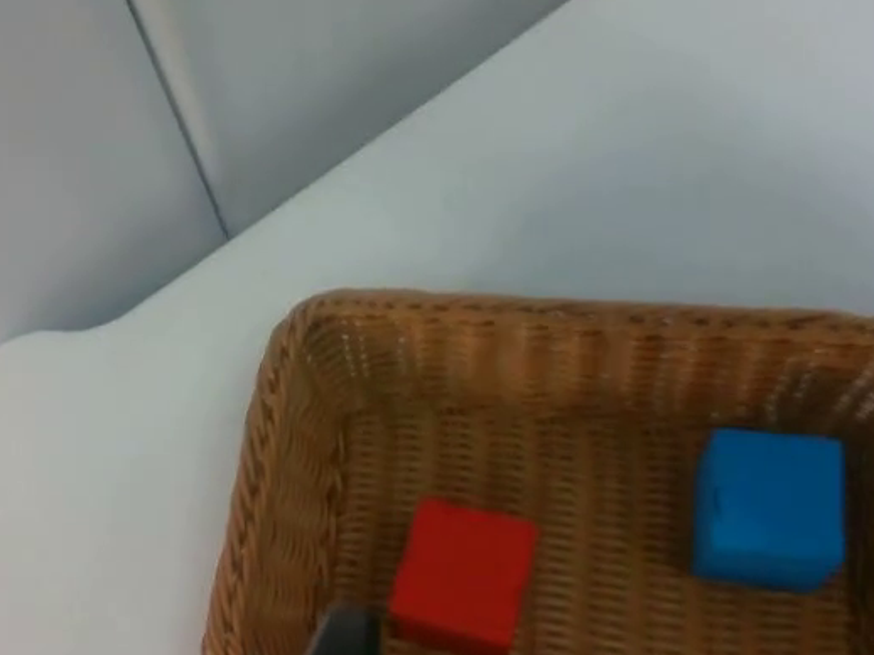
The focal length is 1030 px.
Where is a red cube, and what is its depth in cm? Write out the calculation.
Pixel: (463, 574)
Edges: (443, 649), (480, 508)
Size in pixels = sqrt((480 - 443)^2 + (649 - 508)^2) = 146 px
Physical size ≈ 6.1 cm
Depth = focal length * physical size / size in pixels = 1030 * 6.1 / 146 = 43.0 cm
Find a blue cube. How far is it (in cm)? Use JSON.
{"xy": [770, 505], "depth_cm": 40.5}
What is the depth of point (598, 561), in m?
0.458
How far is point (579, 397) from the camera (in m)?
0.480
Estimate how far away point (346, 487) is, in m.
0.485
